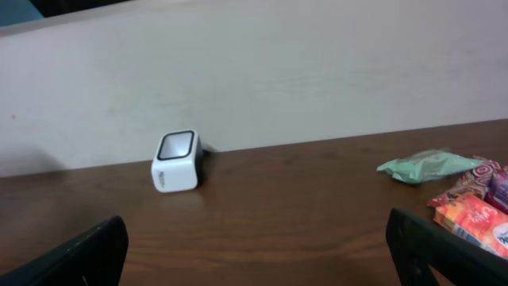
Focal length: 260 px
1. In this picture, the green packet is left of the gripper or right?
Right
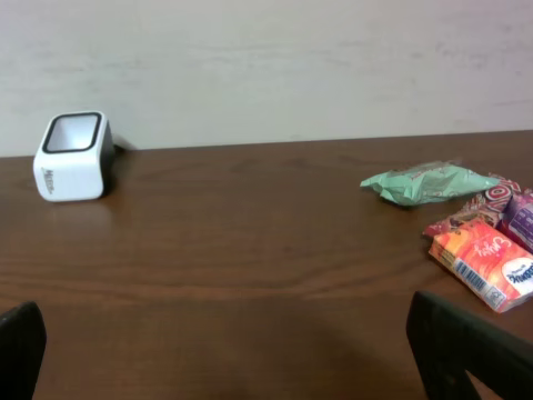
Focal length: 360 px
2. In this picture, the green packet is left of the gripper or right?
Right
